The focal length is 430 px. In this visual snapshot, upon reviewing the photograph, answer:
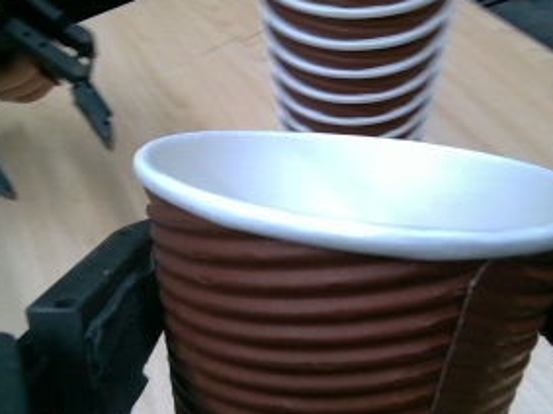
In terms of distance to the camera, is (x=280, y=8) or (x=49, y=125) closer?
(x=280, y=8)

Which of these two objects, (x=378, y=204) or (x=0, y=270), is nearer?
(x=378, y=204)

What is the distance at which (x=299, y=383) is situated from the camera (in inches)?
2.39

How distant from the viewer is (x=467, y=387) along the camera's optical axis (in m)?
0.063

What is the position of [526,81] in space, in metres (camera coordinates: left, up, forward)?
(-0.247, 0.125, 0.399)

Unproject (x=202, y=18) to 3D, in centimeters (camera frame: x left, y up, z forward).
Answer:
(8.8, 22.7, 51.5)

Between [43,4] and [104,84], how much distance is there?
212 millimetres

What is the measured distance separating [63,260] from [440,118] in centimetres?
35.1

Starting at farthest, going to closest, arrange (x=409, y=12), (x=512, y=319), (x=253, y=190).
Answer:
(x=409, y=12)
(x=253, y=190)
(x=512, y=319)

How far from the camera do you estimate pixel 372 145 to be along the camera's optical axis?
12.4cm

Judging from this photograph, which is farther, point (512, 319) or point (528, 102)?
point (528, 102)

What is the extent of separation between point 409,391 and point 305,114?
165mm

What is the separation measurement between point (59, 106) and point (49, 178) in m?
0.097

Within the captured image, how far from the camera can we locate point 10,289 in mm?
346

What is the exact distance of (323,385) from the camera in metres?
0.060

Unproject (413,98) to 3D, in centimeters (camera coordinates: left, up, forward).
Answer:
(-6.6, 5.2, 20.0)

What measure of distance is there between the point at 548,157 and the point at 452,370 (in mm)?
363

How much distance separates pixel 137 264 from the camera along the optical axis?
0.079m

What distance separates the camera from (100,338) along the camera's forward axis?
0.209 feet

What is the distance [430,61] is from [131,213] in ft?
0.900

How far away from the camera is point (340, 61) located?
0.571 feet

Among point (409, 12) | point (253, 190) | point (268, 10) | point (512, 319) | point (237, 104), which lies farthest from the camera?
point (237, 104)

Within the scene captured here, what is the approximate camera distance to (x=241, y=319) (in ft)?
0.199
